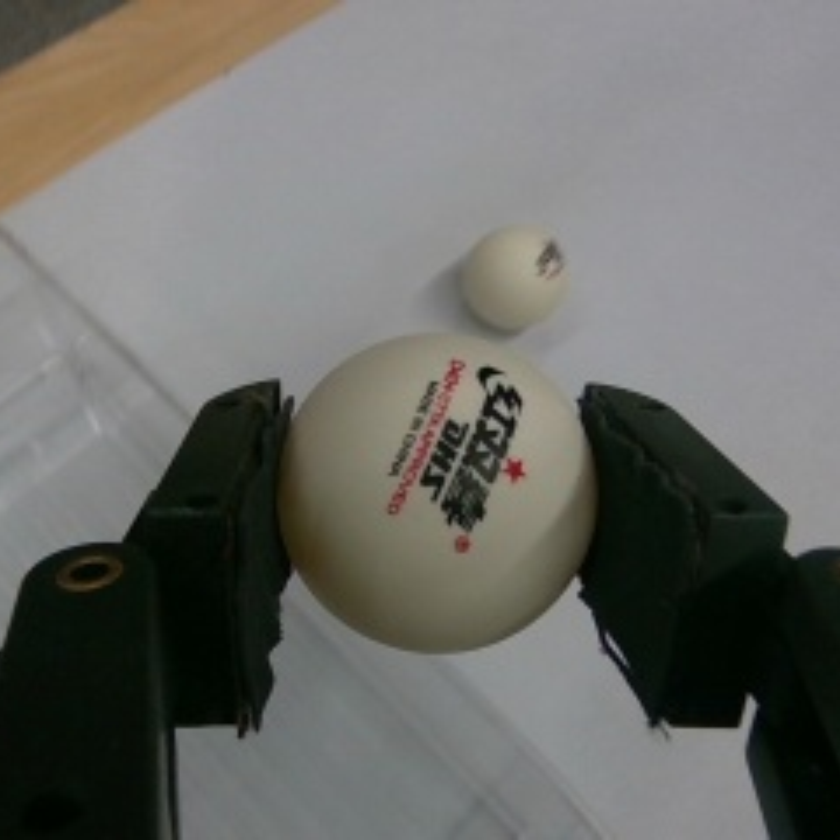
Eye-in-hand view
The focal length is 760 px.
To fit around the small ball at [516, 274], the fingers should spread 0.039 metres.
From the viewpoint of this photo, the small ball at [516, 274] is 0.279 metres away.
